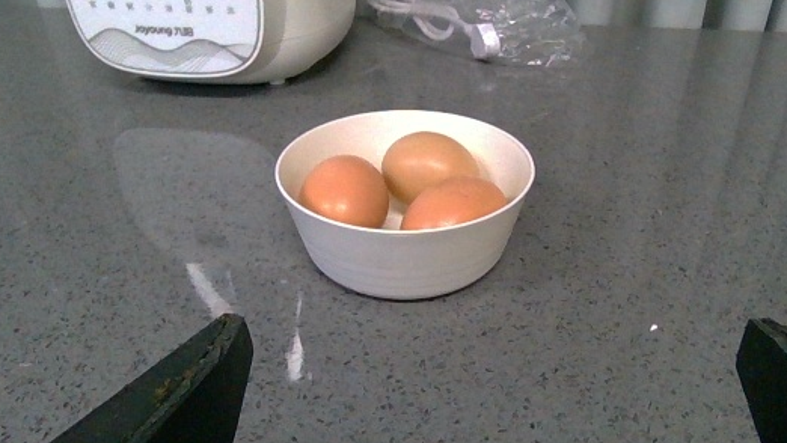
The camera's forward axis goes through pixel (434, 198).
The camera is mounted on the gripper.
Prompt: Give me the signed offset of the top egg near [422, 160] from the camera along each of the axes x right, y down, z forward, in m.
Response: (-0.006, -0.019, 0.293)

